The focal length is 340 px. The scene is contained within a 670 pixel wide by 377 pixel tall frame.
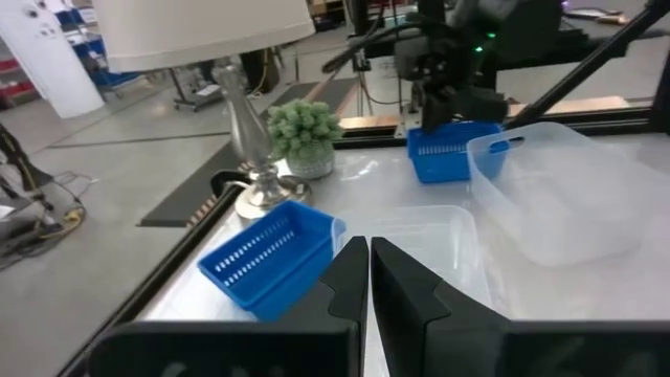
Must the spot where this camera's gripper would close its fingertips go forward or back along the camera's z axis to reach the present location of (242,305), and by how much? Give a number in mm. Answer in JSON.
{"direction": "forward", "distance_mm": 234}

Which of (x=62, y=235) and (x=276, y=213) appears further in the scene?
(x=62, y=235)

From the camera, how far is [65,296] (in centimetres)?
188.0

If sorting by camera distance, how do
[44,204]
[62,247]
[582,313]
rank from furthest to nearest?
[44,204], [62,247], [582,313]

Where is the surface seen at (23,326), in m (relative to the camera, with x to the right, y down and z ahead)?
(-1.641, 0.701, 1.752)

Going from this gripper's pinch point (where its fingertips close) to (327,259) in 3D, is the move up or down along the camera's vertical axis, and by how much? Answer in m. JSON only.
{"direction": "down", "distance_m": 0.064}

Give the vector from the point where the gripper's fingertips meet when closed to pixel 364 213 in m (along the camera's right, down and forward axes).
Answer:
(0.032, 0.015, 0.428)

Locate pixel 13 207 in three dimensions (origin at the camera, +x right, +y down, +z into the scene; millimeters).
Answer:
(-2595, 128, 2678)

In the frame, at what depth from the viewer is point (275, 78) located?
193.23 inches

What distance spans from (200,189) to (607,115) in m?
2.567

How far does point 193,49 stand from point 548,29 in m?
0.352

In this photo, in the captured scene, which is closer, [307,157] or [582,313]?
[582,313]

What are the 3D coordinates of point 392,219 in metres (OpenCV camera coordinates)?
(0.081, 0.041, 0.507)

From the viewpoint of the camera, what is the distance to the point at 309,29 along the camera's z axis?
0.422 metres

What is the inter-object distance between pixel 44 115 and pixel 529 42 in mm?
6984

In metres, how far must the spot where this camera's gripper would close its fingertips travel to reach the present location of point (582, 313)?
0.334

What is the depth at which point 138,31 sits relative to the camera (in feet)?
1.114

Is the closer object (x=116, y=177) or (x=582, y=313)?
(x=582, y=313)

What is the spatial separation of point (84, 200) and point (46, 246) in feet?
1.936

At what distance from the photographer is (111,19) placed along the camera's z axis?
0.343m

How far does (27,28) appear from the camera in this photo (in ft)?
13.320

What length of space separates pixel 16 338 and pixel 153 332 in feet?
7.914

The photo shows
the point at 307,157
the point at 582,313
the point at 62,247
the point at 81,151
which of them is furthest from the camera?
the point at 81,151

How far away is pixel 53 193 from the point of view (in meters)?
3.055

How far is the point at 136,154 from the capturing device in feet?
11.662

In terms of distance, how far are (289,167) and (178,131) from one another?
12.473 ft

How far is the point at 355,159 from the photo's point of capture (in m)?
0.693
